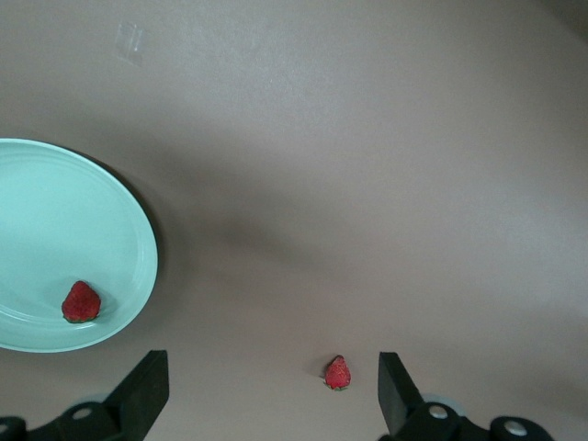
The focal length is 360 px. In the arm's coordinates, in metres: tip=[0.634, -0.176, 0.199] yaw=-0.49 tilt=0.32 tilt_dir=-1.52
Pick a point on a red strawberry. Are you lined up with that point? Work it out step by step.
Red strawberry: at (80, 307)
Going straight down, the gripper lands at: (251, 217)
Gap right in the image ~ -0.162 m
Gap up in the image ~ -0.065 m
Image right, in the arm's axes = (cos(yaw), sin(yaw)) = (cos(-0.49), sin(-0.49)) = (0.882, -0.471)
Image up, in the arm's axes = (-sin(yaw), cos(yaw)) = (0.471, 0.882)
Move = gap right * image right + gap up * image up = -0.162 * (0.882, -0.471) + (-0.065) * (0.471, 0.882) = (-0.173, 0.019) m
Target = tip + move = (0.634, -0.176) + (-0.173, 0.019) = (0.461, -0.157) m
Length of the move = sqrt((-0.173)**2 + 0.019**2) = 0.174 m
Lined up (within 0.02 m)? 0.174 >= 0.02, so no
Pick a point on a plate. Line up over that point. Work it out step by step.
Plate: at (74, 225)
Going straight down, the gripper lands at: (251, 217)
Gap right in the image ~ -0.161 m
Gap up in the image ~ 0.006 m (measured parallel to the ground, though from here the point appears below the landing spot)
Image right, in the arm's axes = (cos(yaw), sin(yaw)) = (cos(-0.49), sin(-0.49)) = (0.882, -0.471)
Image up, in the arm's axes = (-sin(yaw), cos(yaw)) = (0.471, 0.882)
Move = gap right * image right + gap up * image up = -0.161 * (0.882, -0.471) + 0.006 * (0.471, 0.882) = (-0.139, 0.081) m
Target = tip + move = (0.634, -0.176) + (-0.139, 0.081) = (0.495, -0.095) m
Length of the move = sqrt((-0.139)**2 + 0.081**2) = 0.161 m
Already lined up (within 0.02 m)? 0.161 >= 0.02, so no
